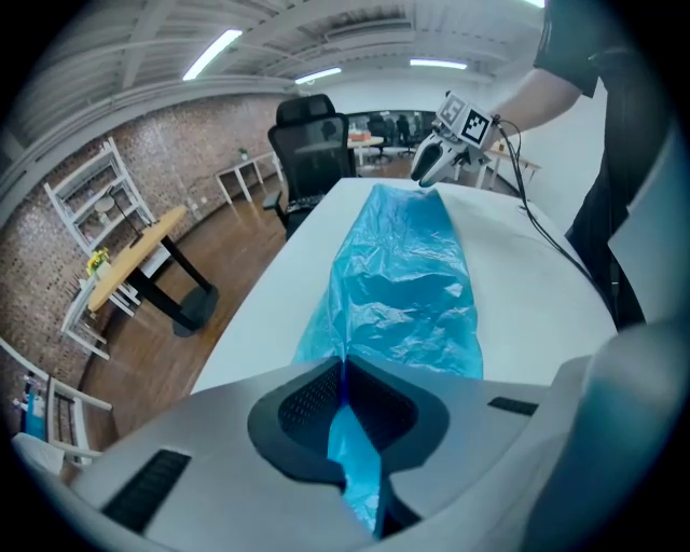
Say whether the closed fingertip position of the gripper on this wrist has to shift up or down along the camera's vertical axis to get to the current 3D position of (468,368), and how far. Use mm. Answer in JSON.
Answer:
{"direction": "down", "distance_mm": 31}

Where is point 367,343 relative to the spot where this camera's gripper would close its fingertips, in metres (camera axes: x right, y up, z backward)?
(0.014, -0.008, -0.021)

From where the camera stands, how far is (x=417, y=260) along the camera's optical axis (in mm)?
173

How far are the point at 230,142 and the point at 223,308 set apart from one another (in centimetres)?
375.3

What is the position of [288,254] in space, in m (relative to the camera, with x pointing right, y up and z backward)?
(-0.081, 0.026, -0.242)

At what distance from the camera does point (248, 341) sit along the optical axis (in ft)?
0.511

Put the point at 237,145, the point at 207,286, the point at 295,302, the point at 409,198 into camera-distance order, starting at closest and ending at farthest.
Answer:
the point at 295,302 → the point at 409,198 → the point at 207,286 → the point at 237,145

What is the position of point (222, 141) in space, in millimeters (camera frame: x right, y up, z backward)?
(-2512, 2766, -2413)

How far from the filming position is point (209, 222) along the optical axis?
2.481 metres

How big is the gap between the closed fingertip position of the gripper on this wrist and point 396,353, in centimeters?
4.4

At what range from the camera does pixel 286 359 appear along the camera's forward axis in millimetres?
140

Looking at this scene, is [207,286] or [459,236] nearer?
[459,236]

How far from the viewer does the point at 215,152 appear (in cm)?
236.6

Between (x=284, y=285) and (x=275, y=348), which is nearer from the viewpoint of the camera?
(x=275, y=348)

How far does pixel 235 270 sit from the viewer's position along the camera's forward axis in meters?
1.450

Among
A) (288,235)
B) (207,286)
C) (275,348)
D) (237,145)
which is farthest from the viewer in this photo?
(237,145)

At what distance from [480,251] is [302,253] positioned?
10.58 inches

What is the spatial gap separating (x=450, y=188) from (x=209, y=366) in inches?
22.74

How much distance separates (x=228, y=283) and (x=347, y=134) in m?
1.562

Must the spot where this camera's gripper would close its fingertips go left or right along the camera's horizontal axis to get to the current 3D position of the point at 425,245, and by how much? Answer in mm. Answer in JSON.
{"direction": "right", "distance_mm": 100}

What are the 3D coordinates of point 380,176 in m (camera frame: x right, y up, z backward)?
(0.717, 1.784, -2.725)

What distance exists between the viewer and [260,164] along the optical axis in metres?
3.488

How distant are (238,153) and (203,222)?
1.813 meters

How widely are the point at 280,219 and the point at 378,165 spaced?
3.365 m

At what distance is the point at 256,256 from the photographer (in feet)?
5.074

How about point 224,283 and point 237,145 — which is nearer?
point 224,283

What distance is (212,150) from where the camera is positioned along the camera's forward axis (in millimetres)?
2303
